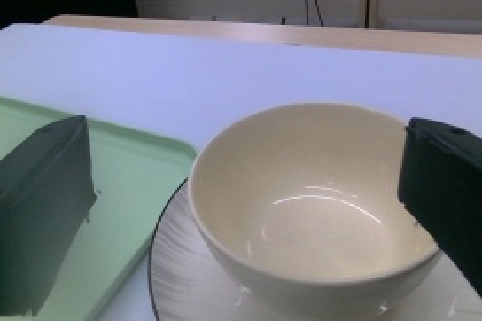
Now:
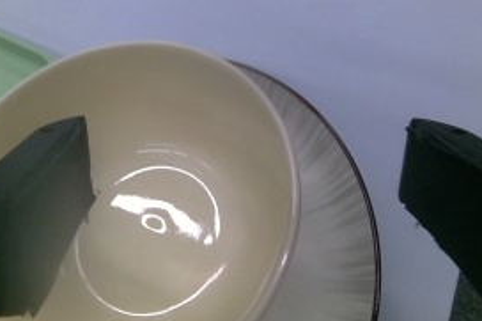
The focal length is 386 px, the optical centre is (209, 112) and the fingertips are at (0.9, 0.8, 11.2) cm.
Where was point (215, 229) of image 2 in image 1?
[374, 239]
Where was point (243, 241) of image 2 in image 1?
[397, 244]
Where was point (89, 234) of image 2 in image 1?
[262, 248]
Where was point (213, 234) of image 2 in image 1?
[373, 243]
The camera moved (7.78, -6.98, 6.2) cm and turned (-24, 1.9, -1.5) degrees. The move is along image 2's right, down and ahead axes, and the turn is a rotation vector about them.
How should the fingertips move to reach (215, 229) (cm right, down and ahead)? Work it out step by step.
In image 1: (374, 239)
Lens distortion: small
Without the rotation = (374, 239) rotated by (24, -1.9, 1.5) degrees = (351, 76)
Parallax in y = 76 - 229 = -153 px
Pixels from centre = 76 - 112 = -36 px
Depth = (focal length * move down - pixels from centre * move ahead) / parallax = (386 * (-6.98) - (-36) * 6.2) / (-153) = (-2694.28 - (-223.2)) / (-153) = -2471.08 / (-153) = 16.2 cm
Right of the camera = (x - centre x) * depth / focal length = (215 - 209) * 16.2 / 386 = 0.3 cm
Down from the camera = (y - centre y) * depth / focal length = (229 - 112) * 16.2 / 386 = 4.9 cm
From the fingertips = (right, down, depth) - fingertips = (0.3, 4.9, 16.2) - (0.9, 0.8, 11.2) = (-0.6, 4.1, 5.0) cm
Between the fingers? no
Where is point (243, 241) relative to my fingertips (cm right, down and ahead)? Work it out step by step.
In image 1: (397, 244)
Lens distortion: small
Without the rotation = (397, 244) rotated by (24, -1.9, 1.5) degrees = (371, 81)
Parallax in y = 81 - 241 = -160 px
Pixels from centre = 81 - 112 = -31 px
Depth = (focal length * move down - pixels from centre * move ahead) / parallax = (386 * (-6.98) - (-31) * 6.2) / (-160) = (-2694.28 - (-192.2)) / (-160) = -2502.08 / (-160) = 15.6 cm
Right of the camera = (x - centre x) * depth / focal length = (243 - 209) * 15.6 / 386 = 1.4 cm
Down from the camera = (y - centre y) * depth / focal length = (241 - 112) * 15.6 / 386 = 5.2 cm
From the fingertips = (right, down, depth) - fingertips = (1.4, 5.2, 15.6) - (0.9, 0.8, 11.2) = (0.5, 4.4, 4.4) cm
Between the fingers? no
